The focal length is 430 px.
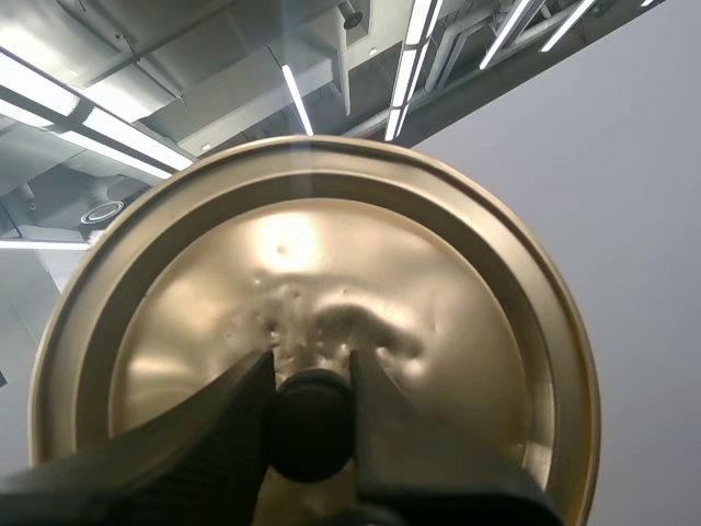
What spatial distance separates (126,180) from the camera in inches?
117.39

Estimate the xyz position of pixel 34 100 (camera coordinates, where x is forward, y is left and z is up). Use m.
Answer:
(1.301, 0.987, 0.481)

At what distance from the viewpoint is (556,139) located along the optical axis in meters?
0.413

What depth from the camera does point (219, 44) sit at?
7.629ft

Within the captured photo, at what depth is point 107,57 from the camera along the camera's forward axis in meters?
2.128

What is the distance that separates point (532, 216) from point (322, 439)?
358 millimetres

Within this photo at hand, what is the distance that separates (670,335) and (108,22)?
2.401 meters

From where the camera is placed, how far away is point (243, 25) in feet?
7.442

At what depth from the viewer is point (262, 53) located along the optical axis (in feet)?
8.266

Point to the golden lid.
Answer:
[329, 279]

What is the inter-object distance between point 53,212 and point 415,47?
254.9cm

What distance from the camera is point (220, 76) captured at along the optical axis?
8.405ft

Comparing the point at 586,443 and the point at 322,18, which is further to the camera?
the point at 322,18

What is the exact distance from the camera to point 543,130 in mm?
413

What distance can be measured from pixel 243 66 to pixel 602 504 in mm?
2724

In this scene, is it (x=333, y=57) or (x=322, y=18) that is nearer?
(x=322, y=18)

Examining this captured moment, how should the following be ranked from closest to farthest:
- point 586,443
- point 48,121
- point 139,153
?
point 586,443 → point 48,121 → point 139,153

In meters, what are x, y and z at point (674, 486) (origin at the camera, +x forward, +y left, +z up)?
(0.413, -0.310, -0.223)
